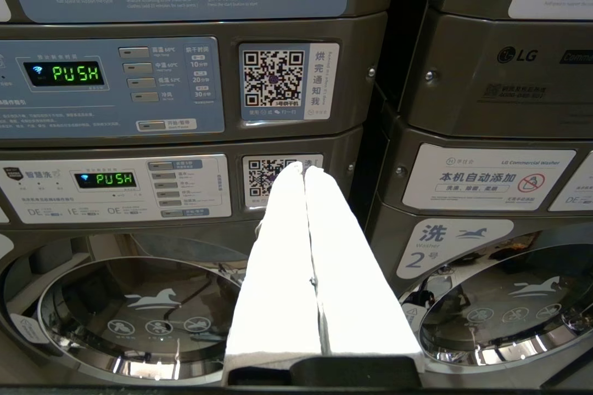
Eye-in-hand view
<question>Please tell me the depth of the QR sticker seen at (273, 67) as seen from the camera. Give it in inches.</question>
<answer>The depth is 14.4 in.</answer>
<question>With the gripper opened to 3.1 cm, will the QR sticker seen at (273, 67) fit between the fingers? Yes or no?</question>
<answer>no</answer>
